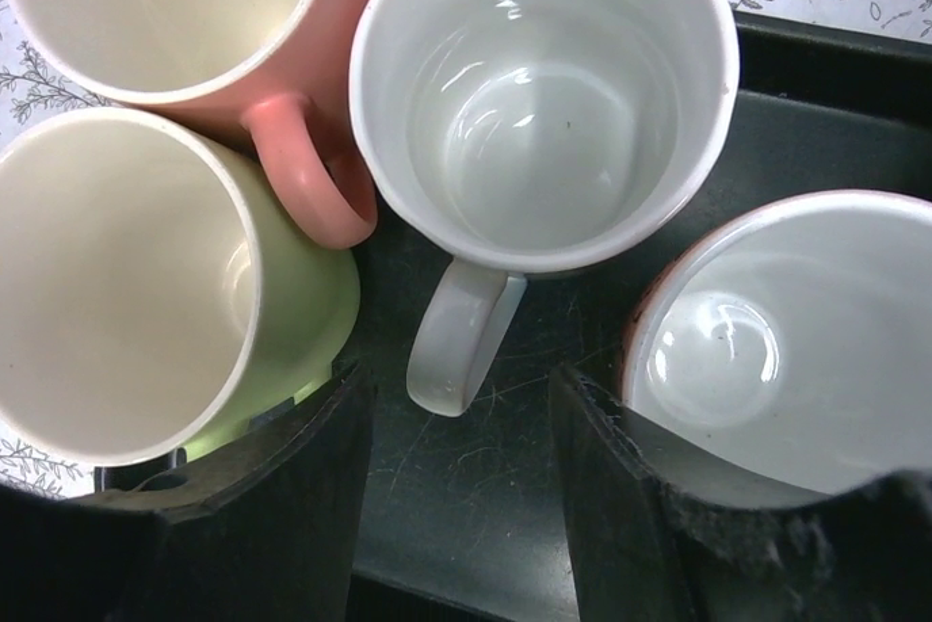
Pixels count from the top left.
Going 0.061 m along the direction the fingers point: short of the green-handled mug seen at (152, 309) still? nope
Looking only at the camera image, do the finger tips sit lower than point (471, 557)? nope
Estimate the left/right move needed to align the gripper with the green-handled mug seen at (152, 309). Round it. 0.10 m left
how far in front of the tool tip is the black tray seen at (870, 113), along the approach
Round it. about 0.10 m
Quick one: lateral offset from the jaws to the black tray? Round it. 0.14 m right
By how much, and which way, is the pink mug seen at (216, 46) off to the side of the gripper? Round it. 0.08 m left
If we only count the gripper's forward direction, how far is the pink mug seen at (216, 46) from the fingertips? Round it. about 0.11 m
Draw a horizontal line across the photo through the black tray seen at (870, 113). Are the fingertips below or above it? below
